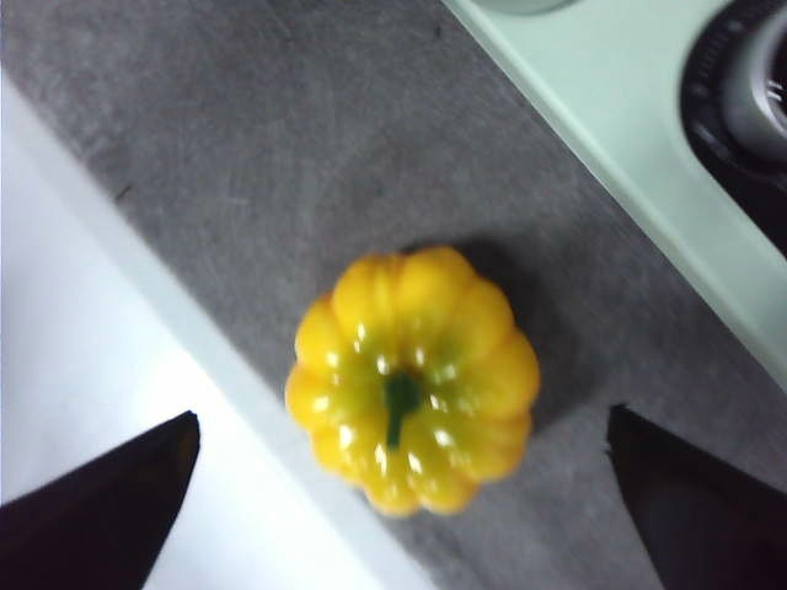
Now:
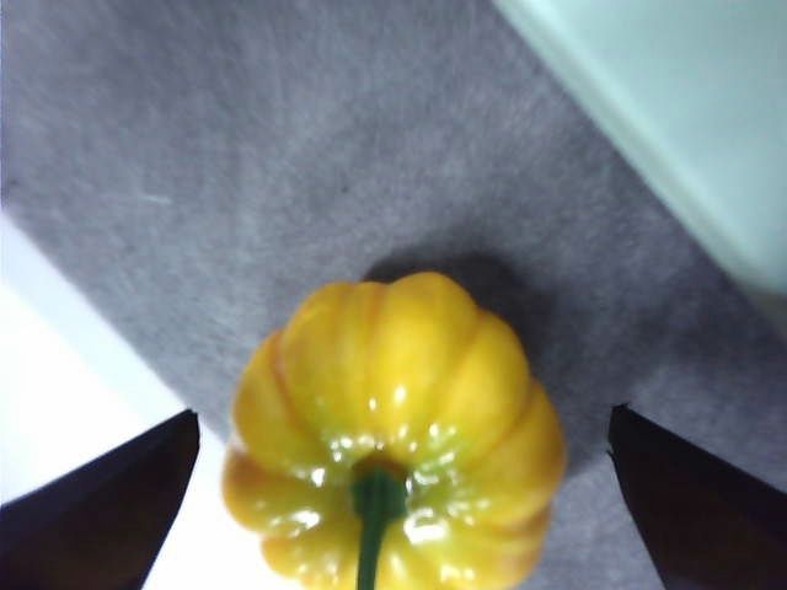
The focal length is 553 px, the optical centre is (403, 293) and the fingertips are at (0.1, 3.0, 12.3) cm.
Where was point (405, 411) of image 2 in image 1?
[421, 336]
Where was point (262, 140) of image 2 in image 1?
[319, 156]
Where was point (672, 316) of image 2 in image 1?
[627, 290]
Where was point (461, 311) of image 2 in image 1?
[462, 271]
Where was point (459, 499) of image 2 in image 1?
[458, 397]
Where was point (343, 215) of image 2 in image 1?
[377, 212]
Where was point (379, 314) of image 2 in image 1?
[403, 270]
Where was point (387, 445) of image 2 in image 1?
[409, 359]
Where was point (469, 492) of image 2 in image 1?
[466, 391]
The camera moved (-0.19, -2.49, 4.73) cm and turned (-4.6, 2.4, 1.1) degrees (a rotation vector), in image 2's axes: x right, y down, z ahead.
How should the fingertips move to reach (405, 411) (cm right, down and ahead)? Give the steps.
In image 1: (421, 336)
Lens distortion: small
Corrected for the turn = (421, 336) rotated by (4.6, -2.4, -1.1) degrees = (398, 291)
Disparity in y = 291 - 411 = -120 px
Pixels from centre = 291 - 293 = -2 px
Depth = (focal length * move down - pixels from centre * move ahead) / disparity = (553 * (-2.49) - (-2) * 4.73) / (-120) = (-1376.97 - (-9.46)) / (-120) = -1367.51 / (-120) = 11.4 cm
Right of the camera = (x - centre x) * depth / focal length = (405 - 403) * 11.4 / 553 = 0.0 cm
Down from the camera = (y - centre y) * depth / focal length = (411 - 293) * 11.4 / 553 = 2.4 cm
Offset = (right, down, depth) - fingertips = (0.0, 2.4, 11.4) - (0.1, 3.0, 12.3) = (-0.1, -0.6, -0.9) cm
Would closing now pinch that exact spot? yes
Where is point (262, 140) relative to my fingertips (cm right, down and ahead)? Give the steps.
In image 1: (319, 156)
Lens distortion: small
Corrected for the turn = (319, 156) rotated by (4.6, -2.4, -1.1) degrees = (290, 109)
Disparity in y = 109 - 140 = -31 px
Pixels from centre = 109 - 293 = -184 px
Depth = (focal length * move down - pixels from centre * move ahead) / disparity = (553 * (-2.49) - (-184) * 4.73) / (-31) = (-1376.97 - (-870.32)) / (-31) = -506.65 / (-31) = 16.3 cm
Right of the camera = (x - centre x) * depth / focal length = (262 - 403) * 16.3 / 553 = -4.2 cm
Down from the camera = (y - centre y) * depth / focal length = (140 - 293) * 16.3 / 553 = -4.5 cm
Offset = (right, down, depth) - fingertips = (-4.2, -4.5, 16.3) - (0.1, 3.0, 12.3) = (-4.3, -7.5, 4.0) cm
Would closing now pinch that exact spot? no
